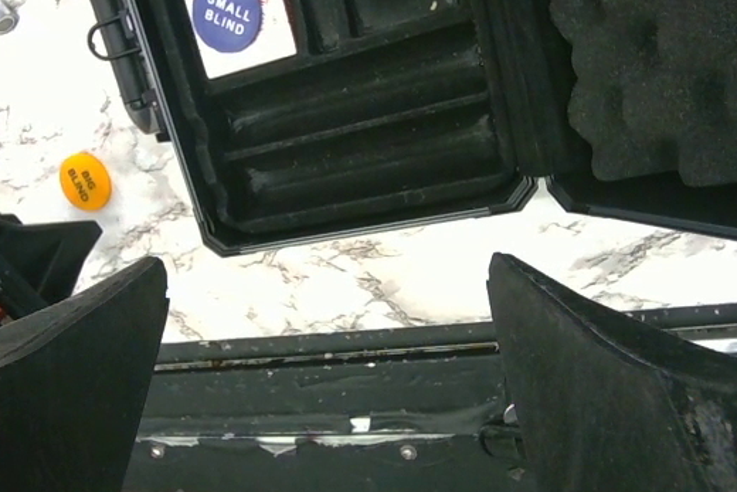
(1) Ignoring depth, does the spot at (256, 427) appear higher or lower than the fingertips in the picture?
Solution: In the picture, the spot at (256, 427) appears lower than the fingertips.
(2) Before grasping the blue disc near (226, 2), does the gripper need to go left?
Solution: yes
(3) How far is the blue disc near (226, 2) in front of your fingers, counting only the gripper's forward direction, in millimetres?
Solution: Roughly 235 millimetres ahead of the tips.
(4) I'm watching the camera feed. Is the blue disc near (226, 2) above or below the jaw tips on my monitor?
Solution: In the shot, the blue disc near (226, 2) is above the jaw tips.
